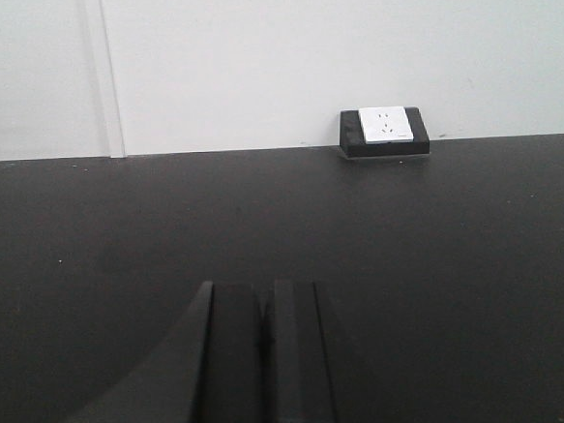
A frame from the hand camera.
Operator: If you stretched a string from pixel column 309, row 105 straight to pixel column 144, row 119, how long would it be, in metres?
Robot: 0.303 m
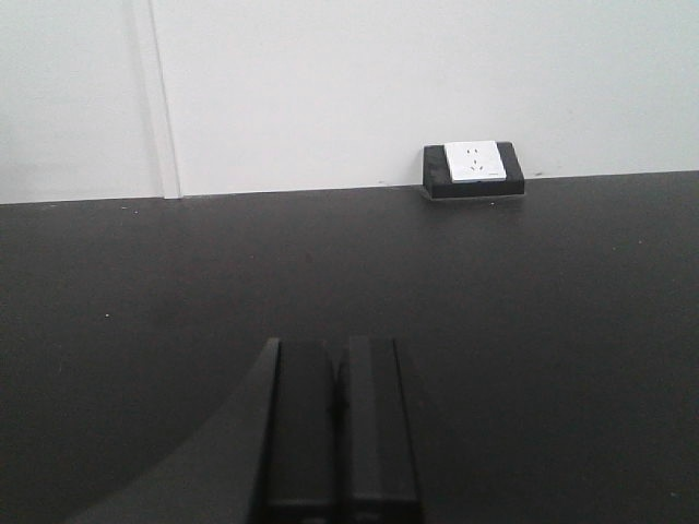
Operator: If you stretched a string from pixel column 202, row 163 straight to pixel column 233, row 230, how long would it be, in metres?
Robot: 0.208 m
